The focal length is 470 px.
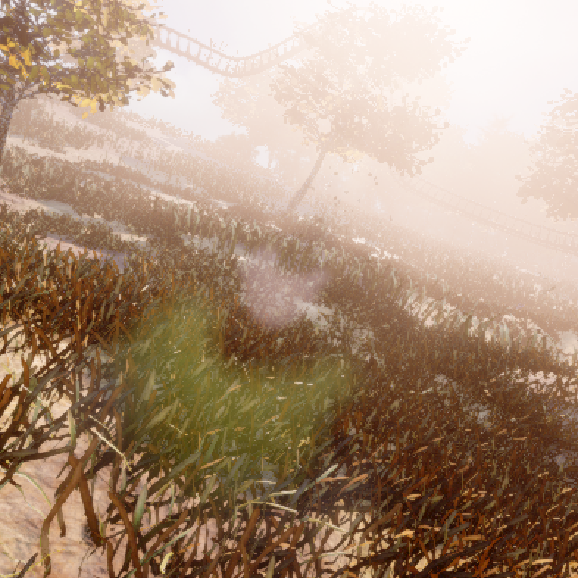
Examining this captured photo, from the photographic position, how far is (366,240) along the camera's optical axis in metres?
35.6

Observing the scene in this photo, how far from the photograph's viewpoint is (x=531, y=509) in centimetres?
530

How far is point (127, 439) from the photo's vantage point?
102 inches

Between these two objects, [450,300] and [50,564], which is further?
[450,300]

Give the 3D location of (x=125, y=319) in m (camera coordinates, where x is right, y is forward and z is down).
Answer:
(-1.54, 4.67, 0.25)

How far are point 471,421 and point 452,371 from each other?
4.92ft

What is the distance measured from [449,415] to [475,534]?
2950 mm

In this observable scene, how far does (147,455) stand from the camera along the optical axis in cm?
266

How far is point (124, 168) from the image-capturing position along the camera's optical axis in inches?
1145

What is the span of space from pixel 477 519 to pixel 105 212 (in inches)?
511

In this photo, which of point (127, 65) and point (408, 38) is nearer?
point (127, 65)

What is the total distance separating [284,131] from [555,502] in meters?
58.3

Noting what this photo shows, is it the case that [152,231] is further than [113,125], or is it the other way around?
[113,125]

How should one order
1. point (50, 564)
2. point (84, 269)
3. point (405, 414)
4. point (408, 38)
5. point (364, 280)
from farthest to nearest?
1. point (408, 38)
2. point (364, 280)
3. point (405, 414)
4. point (84, 269)
5. point (50, 564)

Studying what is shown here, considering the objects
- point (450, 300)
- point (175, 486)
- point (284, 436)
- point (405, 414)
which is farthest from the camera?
point (450, 300)

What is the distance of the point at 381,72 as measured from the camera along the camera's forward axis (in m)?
27.8

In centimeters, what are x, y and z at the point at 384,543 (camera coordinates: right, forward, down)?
(66, 347, 168)

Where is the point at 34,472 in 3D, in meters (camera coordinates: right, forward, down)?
(-1.15, 2.36, 0.80)

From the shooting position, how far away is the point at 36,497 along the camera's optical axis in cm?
223

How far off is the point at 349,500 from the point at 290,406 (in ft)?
2.50

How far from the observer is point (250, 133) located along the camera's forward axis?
60.1 meters

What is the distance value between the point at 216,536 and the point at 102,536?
0.53 metres

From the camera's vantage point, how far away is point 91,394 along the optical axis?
240cm
